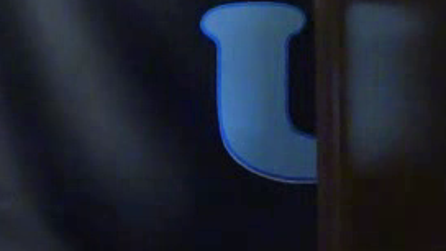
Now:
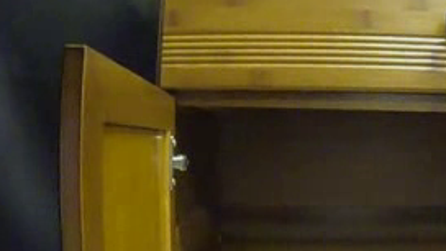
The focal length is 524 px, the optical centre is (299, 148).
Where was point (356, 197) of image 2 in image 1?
out of view
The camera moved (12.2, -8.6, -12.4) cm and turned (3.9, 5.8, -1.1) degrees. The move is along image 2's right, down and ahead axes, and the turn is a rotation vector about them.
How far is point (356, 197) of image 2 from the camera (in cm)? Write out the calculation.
Same point in image 1: out of view, so can't triangulate
Estimated depth ≈ 85.6 cm
